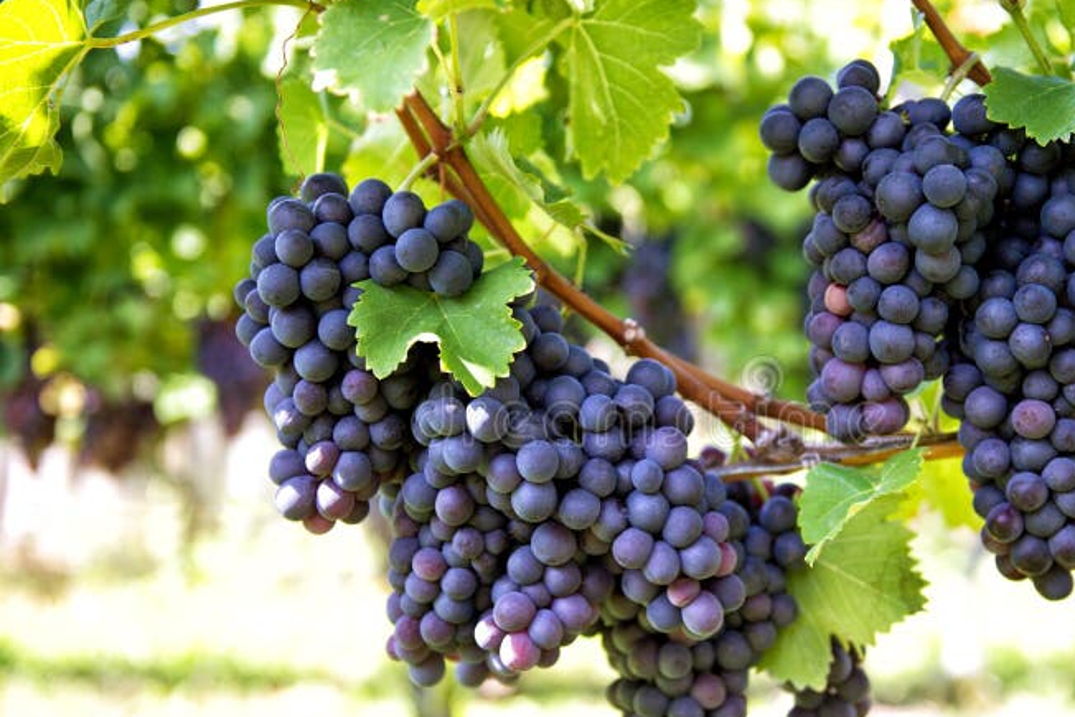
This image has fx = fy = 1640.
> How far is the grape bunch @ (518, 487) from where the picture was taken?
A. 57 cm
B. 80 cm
A. 57 cm
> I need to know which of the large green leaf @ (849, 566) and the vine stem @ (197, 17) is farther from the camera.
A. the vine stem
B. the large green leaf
B. the large green leaf
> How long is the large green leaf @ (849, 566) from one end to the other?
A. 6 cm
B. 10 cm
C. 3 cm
B. 10 cm
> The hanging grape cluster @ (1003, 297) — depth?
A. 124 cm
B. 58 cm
B. 58 cm
